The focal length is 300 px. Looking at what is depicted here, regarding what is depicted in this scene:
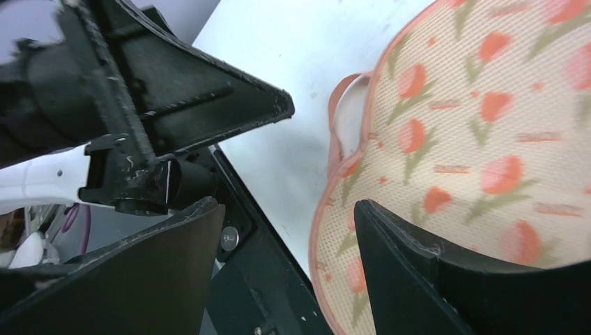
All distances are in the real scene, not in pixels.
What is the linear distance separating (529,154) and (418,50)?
0.373 feet

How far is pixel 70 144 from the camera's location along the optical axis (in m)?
0.188

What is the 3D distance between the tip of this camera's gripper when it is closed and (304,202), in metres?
0.179

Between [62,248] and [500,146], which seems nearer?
[500,146]

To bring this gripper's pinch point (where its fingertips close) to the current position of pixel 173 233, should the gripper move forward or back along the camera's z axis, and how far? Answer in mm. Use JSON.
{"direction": "back", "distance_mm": 53}

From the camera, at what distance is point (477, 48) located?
0.223 meters

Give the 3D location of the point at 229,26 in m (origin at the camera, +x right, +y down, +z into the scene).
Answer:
(-0.100, -0.221, 0.473)

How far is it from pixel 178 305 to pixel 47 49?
0.535 feet

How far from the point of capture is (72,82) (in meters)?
0.161

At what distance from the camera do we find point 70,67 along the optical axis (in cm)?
16.0

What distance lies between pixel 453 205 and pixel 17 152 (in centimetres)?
28.3

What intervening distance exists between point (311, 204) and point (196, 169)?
15.5 cm

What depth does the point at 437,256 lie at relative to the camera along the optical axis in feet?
0.246

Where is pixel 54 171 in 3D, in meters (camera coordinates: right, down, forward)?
(-0.251, 0.005, 0.313)

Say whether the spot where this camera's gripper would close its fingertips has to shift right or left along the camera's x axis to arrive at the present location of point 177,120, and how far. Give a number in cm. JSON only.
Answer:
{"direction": "left", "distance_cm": 5.7}

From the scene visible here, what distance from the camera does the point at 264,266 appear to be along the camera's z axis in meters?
0.337

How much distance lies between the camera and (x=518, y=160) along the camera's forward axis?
0.649 feet

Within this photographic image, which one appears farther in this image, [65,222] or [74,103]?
[65,222]

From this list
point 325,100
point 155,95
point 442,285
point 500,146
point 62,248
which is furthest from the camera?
point 62,248

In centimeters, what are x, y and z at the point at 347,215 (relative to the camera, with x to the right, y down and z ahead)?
(4.6, 4.1, 25.6)

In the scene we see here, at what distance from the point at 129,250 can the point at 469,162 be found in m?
0.217

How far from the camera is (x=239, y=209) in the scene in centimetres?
37.0

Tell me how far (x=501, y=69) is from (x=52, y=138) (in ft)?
0.980

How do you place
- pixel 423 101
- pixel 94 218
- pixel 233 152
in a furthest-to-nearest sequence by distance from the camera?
pixel 94 218, pixel 233 152, pixel 423 101

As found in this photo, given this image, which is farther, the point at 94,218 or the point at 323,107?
the point at 94,218

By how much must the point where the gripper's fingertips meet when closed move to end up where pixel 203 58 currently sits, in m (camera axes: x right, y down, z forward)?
(-0.043, -0.073, 0.003)

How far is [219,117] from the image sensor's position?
0.163 m
